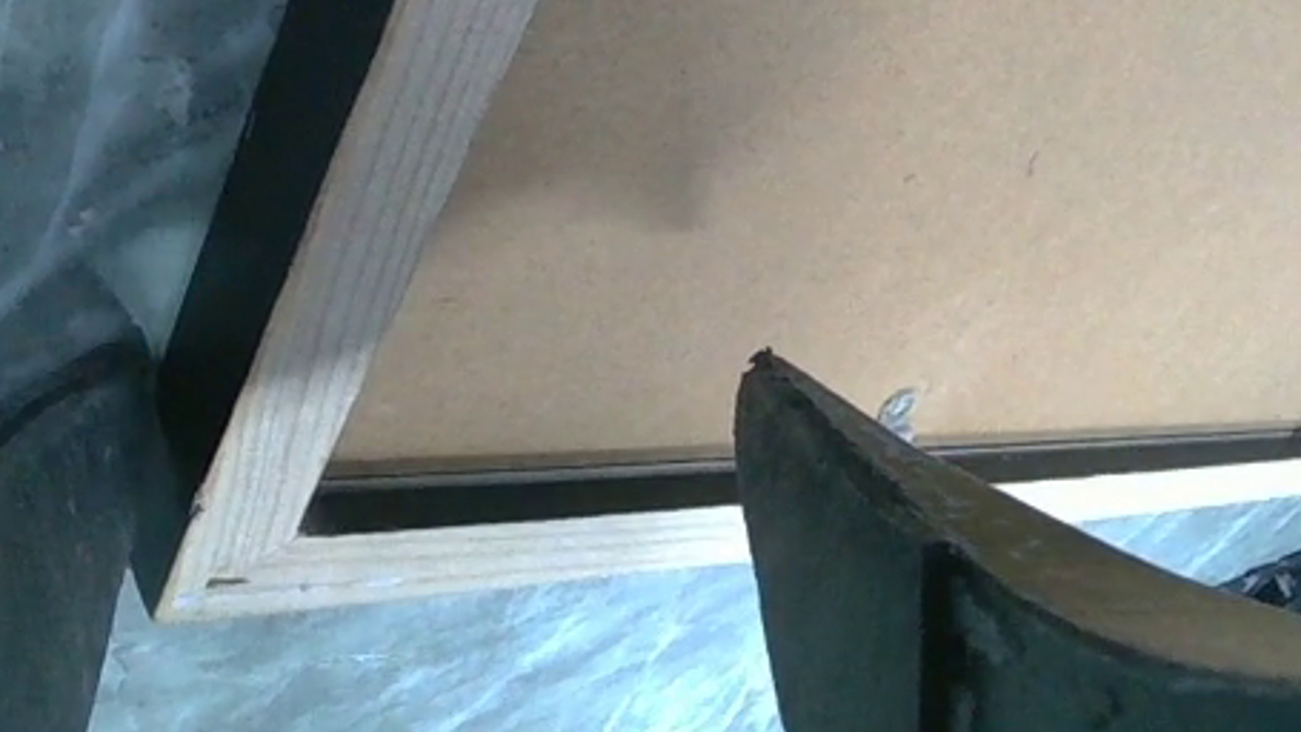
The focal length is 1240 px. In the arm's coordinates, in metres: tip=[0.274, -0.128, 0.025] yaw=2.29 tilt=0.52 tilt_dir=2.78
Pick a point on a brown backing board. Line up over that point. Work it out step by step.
Brown backing board: at (1102, 90)
Where the gripper would land: (414, 333)
Offset right in the image ≈ 0.116 m
Offset up in the image ≈ 0.006 m
Image right, in the arm's axes = (cos(yaw), sin(yaw)) = (cos(2.29), sin(2.29)) = (-0.659, 0.752)
Image up, in the arm's axes = (-sin(yaw), cos(yaw)) = (-0.752, -0.659)
Move = offset right * image right + offset up * image up = 0.116 * (-0.659, 0.752) + 0.006 * (-0.752, -0.659) = (-0.081, 0.083) m
Goal = tip + move = (0.274, -0.128) + (-0.081, 0.083) = (0.193, -0.045) m
Length of the move = sqrt((-0.081)^2 + 0.083^2) = 0.116 m
Lined up to begin with (within 0.02 m)? 0.116 >= 0.02, so no
